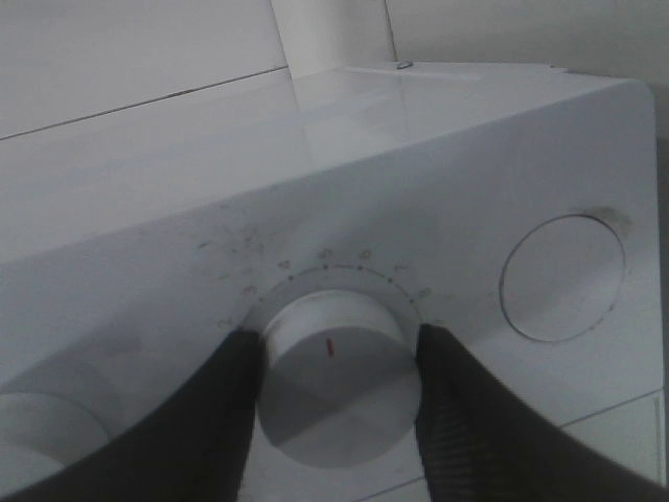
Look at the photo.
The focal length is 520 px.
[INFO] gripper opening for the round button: 3.5 cm
